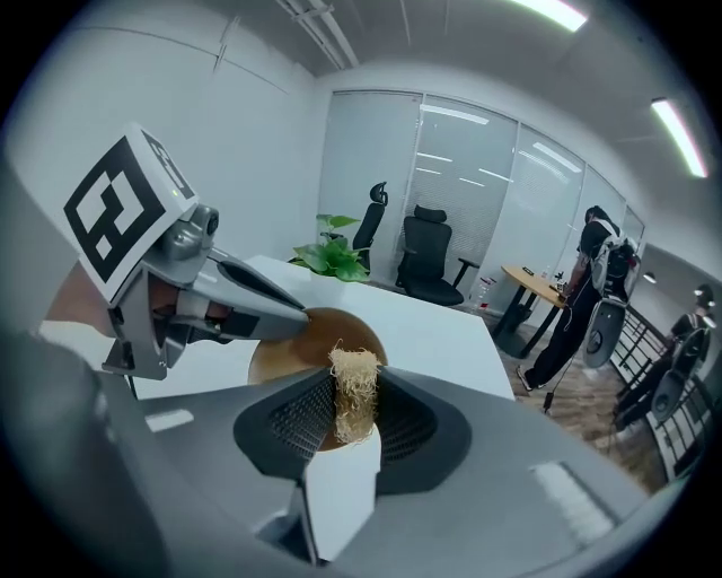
Please tell me whether the surface at x=388, y=206 or the loofah scrubber seen at x=353, y=383 is farther from the camera. surface at x=388, y=206
Check which of the surface at x=448, y=157 and the surface at x=260, y=364 is farther from the camera. surface at x=448, y=157
Between the surface at x=448, y=157 and the loofah scrubber seen at x=353, y=383, what's the distance? (in centimeters) Number only. 211.3
Please determine whether the surface at x=324, y=272 is closer to the camera than the surface at x=420, y=371. True or false? False.
how far away is the surface at x=445, y=359 from the camera in this shot
(in centimeters) Number only. 33.1
